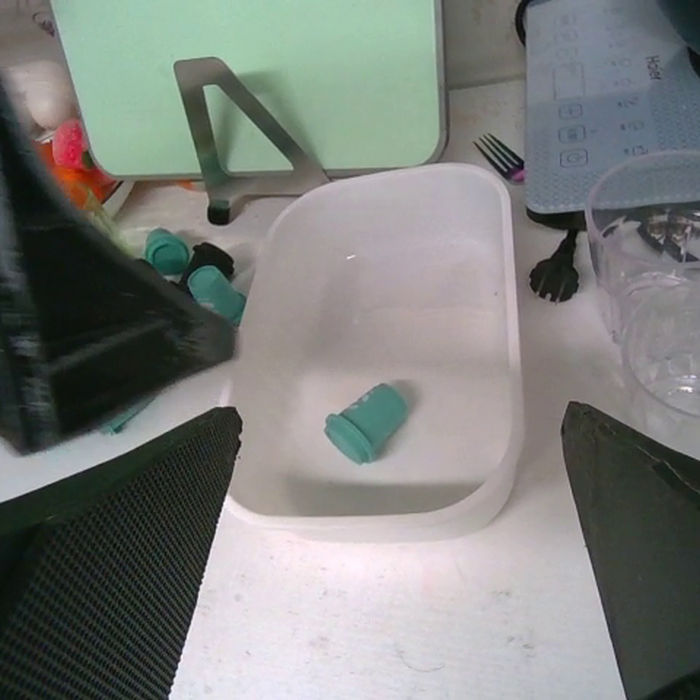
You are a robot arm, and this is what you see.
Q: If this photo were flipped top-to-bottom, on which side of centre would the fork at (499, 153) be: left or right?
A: Right
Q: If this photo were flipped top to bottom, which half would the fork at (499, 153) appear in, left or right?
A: Right
